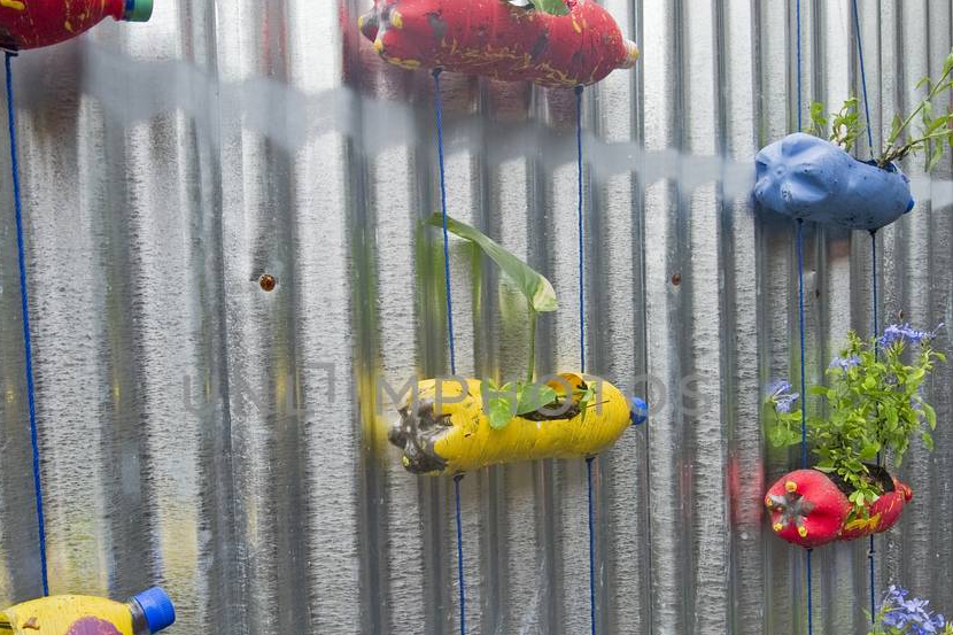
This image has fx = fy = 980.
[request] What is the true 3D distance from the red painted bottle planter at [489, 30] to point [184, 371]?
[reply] 386 millimetres
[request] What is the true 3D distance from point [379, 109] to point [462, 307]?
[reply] 196 millimetres
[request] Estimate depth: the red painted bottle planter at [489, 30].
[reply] 836 millimetres
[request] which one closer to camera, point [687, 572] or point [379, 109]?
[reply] Point [379, 109]
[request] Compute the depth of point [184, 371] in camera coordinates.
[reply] 809 millimetres
